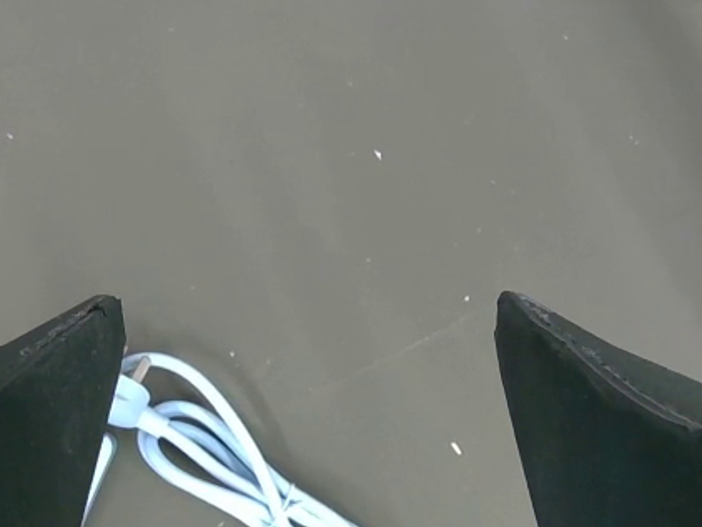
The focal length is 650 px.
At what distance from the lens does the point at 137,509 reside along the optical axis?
1.157ft

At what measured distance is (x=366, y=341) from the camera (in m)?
0.396

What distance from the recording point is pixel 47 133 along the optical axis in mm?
380

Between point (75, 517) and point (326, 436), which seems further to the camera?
point (326, 436)

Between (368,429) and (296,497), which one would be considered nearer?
(296,497)

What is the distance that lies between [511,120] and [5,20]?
33.7 cm

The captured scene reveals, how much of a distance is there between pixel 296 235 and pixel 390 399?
4.45 inches

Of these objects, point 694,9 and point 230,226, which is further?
point 694,9

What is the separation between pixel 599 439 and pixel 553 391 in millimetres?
19

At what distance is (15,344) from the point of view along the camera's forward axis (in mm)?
109

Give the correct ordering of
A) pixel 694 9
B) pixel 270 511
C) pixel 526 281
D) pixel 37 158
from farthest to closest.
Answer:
pixel 694 9
pixel 526 281
pixel 37 158
pixel 270 511

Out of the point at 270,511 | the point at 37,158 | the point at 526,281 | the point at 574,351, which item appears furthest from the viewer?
the point at 526,281

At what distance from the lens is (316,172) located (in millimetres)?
410

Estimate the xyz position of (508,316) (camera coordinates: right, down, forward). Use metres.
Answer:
(0.033, 0.011, 0.143)

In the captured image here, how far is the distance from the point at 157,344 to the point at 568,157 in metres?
0.294

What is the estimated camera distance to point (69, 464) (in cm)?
11.7

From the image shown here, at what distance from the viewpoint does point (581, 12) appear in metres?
0.470

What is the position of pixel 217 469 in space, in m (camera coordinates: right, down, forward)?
(-0.070, 0.108, 0.341)

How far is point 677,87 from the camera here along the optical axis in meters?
0.473

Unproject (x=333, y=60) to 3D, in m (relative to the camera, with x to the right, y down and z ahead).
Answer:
(-0.012, -0.135, 0.426)

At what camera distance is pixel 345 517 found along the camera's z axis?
375mm

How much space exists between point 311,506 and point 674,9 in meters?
0.432

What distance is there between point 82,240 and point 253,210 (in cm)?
10.3
